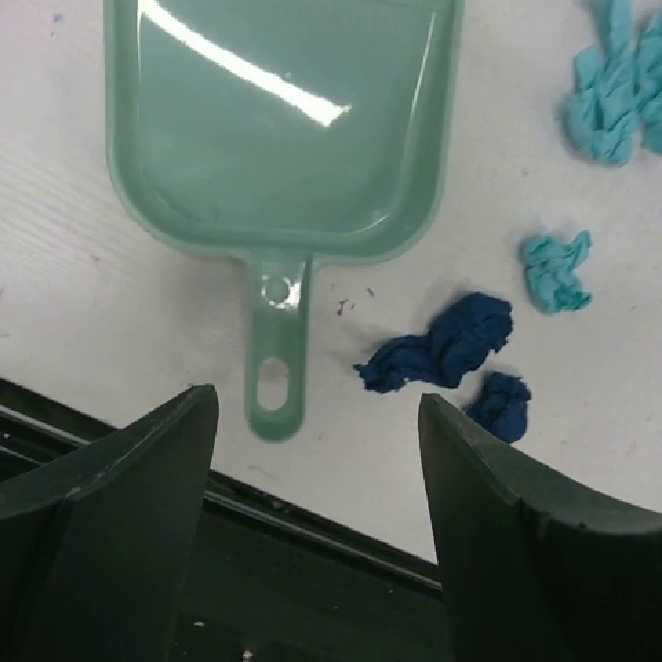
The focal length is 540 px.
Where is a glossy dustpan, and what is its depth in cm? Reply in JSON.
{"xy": [280, 124], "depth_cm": 23.8}
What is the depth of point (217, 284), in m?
0.253
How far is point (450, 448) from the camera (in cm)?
10.4
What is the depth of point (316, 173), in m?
0.247
